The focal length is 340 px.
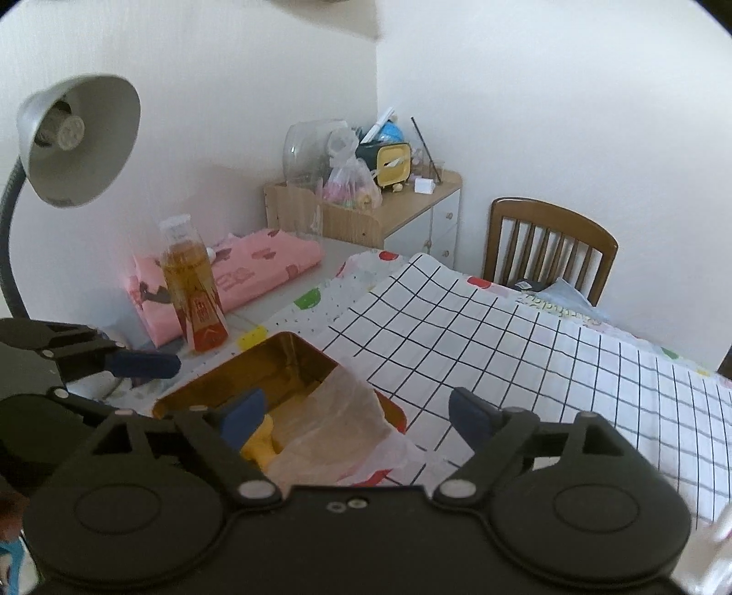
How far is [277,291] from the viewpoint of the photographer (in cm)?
58.8

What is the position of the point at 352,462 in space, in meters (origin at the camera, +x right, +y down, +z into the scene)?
(-0.006, 0.117, 0.250)

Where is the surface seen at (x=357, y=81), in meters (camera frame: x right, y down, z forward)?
(-0.007, -0.817, 1.007)

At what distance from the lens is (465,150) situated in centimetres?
108.1

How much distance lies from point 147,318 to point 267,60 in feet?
2.308

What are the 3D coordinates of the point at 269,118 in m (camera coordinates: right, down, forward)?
(-0.238, -0.514, 0.775)

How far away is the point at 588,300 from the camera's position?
0.934 meters

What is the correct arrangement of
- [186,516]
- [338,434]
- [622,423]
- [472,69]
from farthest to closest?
[472,69] > [622,423] > [338,434] > [186,516]

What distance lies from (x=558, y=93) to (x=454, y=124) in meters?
0.400

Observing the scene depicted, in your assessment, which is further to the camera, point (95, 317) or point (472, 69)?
point (472, 69)

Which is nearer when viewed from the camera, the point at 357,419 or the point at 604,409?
the point at 357,419

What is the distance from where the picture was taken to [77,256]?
48.5 cm

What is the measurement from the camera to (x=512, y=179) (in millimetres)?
1042

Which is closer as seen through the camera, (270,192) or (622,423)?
(622,423)

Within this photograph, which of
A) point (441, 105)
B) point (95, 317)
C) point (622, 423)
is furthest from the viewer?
point (441, 105)

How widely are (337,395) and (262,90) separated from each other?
801 millimetres

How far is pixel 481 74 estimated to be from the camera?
35.26 inches

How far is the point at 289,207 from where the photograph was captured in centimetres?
79.4

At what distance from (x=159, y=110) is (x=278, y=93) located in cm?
35.3

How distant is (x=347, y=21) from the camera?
0.837m

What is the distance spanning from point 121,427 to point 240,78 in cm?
86.3

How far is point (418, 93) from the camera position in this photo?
1.050m

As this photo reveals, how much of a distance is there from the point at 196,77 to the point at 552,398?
0.889 meters
